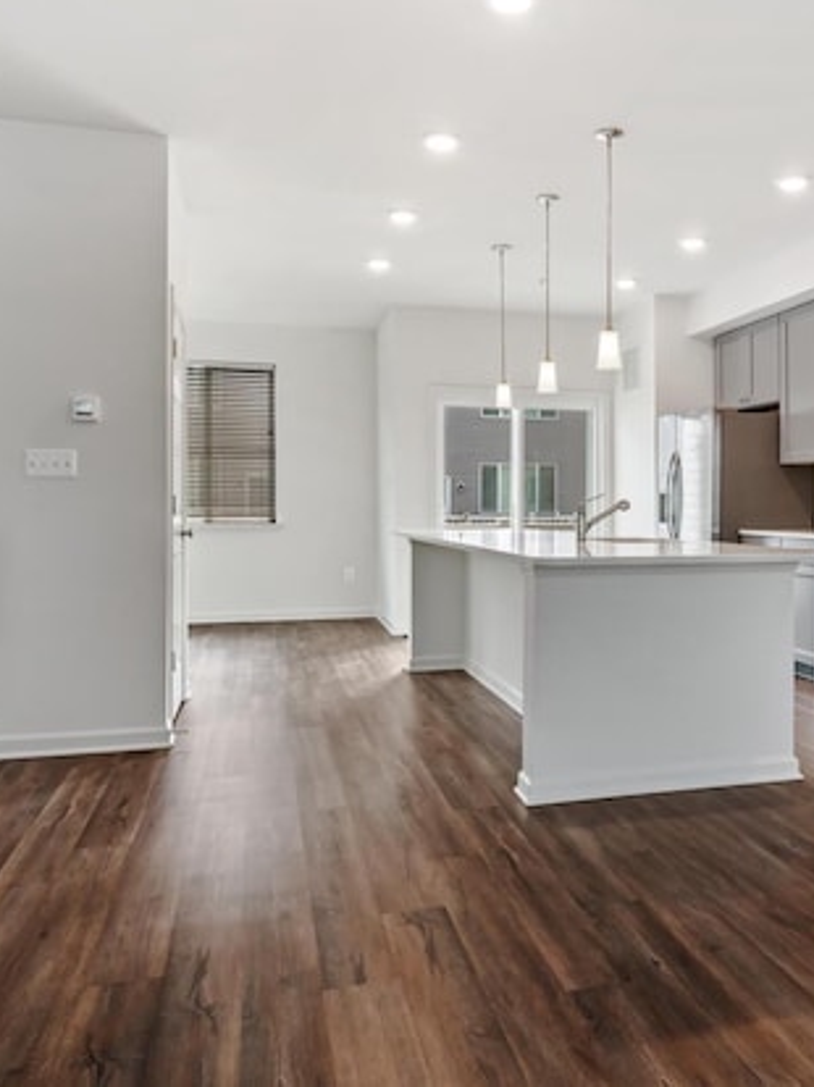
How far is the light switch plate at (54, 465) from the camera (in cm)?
370.1
